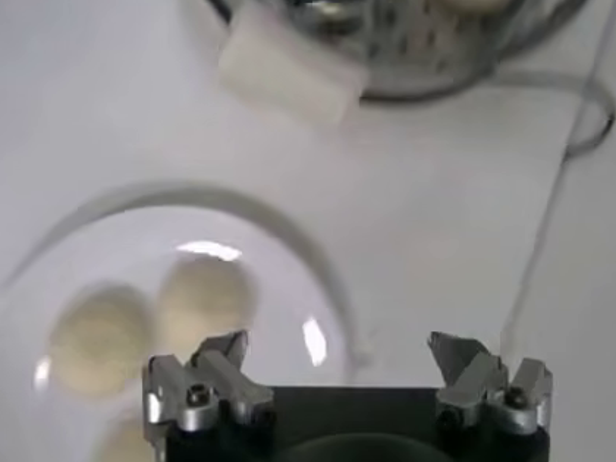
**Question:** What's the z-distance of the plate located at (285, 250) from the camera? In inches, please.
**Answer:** 16.3 in

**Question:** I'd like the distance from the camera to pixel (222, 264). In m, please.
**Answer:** 0.408 m

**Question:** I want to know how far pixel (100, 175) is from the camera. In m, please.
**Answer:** 0.399 m

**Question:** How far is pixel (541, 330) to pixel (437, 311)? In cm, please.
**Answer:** 11.8 cm

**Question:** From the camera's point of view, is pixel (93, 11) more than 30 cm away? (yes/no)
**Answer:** yes

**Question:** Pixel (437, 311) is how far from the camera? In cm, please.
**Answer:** 45.8 cm

